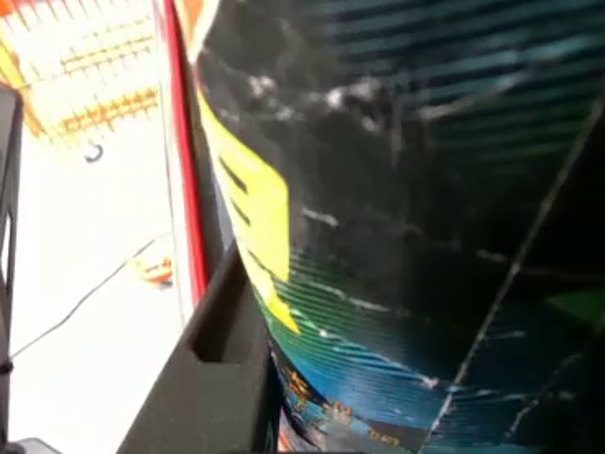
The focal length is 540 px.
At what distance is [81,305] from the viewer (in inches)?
50.20

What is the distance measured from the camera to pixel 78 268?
4.319 ft

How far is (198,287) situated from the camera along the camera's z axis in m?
0.233

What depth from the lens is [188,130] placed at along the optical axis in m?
0.287
